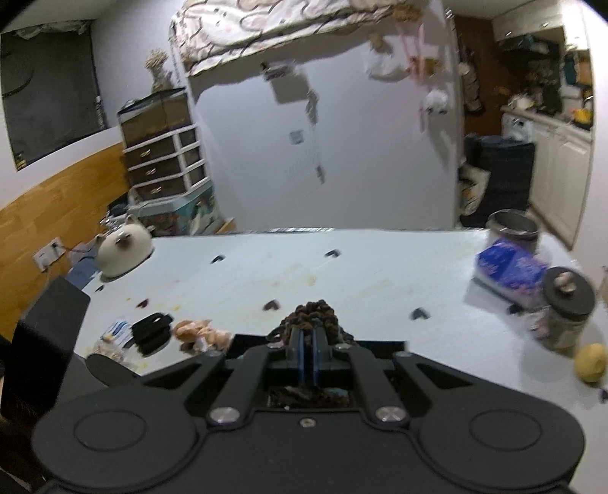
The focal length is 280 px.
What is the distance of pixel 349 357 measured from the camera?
0.299ft

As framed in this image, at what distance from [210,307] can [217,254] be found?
18.8 cm

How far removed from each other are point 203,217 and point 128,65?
3.257ft

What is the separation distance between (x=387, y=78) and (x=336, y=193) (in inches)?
21.58

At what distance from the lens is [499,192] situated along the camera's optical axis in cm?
104.1

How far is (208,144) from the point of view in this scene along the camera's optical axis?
3.950ft

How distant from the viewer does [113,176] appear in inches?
48.61

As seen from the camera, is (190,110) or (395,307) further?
(190,110)

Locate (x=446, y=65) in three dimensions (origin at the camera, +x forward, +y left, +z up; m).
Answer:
(0.777, -0.514, 0.751)

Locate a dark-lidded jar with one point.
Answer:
(566, 312)

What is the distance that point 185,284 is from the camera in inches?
21.63

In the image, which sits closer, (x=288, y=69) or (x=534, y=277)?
(x=534, y=277)

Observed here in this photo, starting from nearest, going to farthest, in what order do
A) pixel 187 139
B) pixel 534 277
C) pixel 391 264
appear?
pixel 534 277
pixel 391 264
pixel 187 139

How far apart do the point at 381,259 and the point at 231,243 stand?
360 mm

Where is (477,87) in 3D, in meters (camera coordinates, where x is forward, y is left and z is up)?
(2.192, -1.791, 1.886)

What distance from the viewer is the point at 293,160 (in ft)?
3.844

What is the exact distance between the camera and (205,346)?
0.356 m

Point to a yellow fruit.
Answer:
(591,363)

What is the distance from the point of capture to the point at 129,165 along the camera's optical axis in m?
1.082
